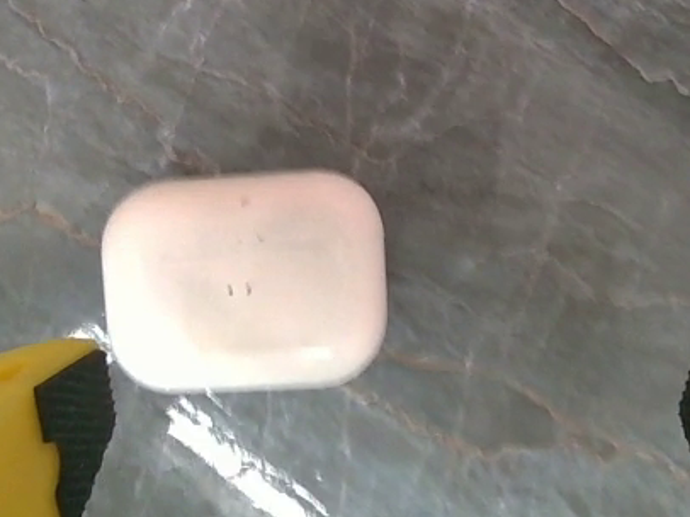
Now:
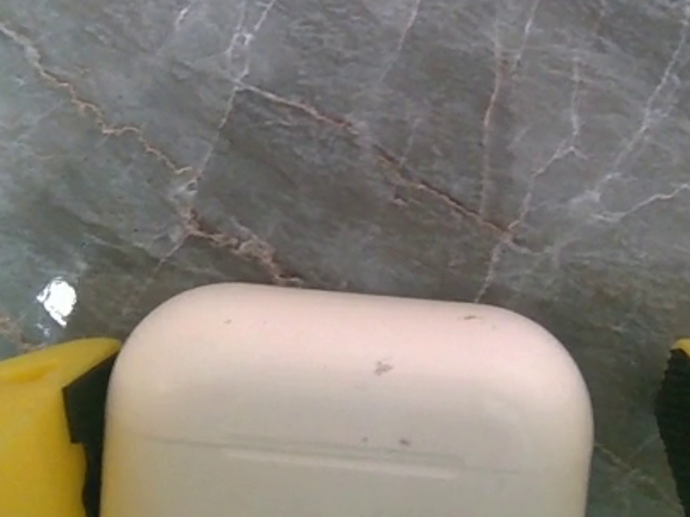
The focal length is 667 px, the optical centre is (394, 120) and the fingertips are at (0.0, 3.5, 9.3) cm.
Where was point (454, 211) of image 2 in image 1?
[330, 138]
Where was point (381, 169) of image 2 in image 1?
[285, 114]
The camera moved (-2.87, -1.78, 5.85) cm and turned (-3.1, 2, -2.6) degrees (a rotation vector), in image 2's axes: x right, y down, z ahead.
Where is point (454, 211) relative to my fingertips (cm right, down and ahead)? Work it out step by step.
Same point in image 1: (330, 138)
Lens distortion: small
Without the rotation = (330, 138) rotated by (3.1, -2, 2.6) degrees = (306, 98)
Parallax in x = 306 - 454 = -148 px
Pixels from centre = 306 - 394 = -88 px
Depth = (focal length × move right - pixels from centre × move ahead) / parallax = (667 × (-2.87) - (-88) × 5.85) / (-148) = (-1914.29 - (-514.8)) / (-148) = -1399.49 / (-148) = 9.5 cm
Right of the camera = (x - centre x) × depth / focal length = (454 - 394) × 9.5 / 667 = 0.9 cm
Down from the camera = (y - centre y) × depth / focal length = (211 - 120) × 9.5 / 667 = 1.3 cm
From the fingertips = (right, down, depth) - fingertips = (0.9, 1.3, 9.5) - (0.0, 3.5, 9.3) = (0.9, -2.2, 0.2) cm
Between the fingers? no
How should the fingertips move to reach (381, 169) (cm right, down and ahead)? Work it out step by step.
Same point in image 1: (285, 114)
Lens distortion: small
Without the rotation = (285, 114) rotated by (3.1, -2, 2.6) degrees = (262, 72)
Parallax in x = 262 - 381 = -119 px
Pixels from centre = 262 - 394 = -132 px
Depth = (focal length × move right - pixels from centre × move ahead) / parallax = (667 × (-2.87) - (-132) × 5.85) / (-119) = (-1914.29 - (-772.2)) / (-119) = -1142.09 / (-119) = 9.6 cm
Right of the camera = (x - centre x) × depth / focal length = (381 - 394) × 9.6 / 667 = -0.2 cm
Down from the camera = (y - centre y) × depth / focal length = (169 - 120) × 9.6 / 667 = 0.7 cm
From the fingertips = (right, down, depth) - fingertips = (-0.2, 0.7, 9.6) - (0.0, 3.5, 9.3) = (-0.2, -2.8, 0.3) cm
Between the fingers? no
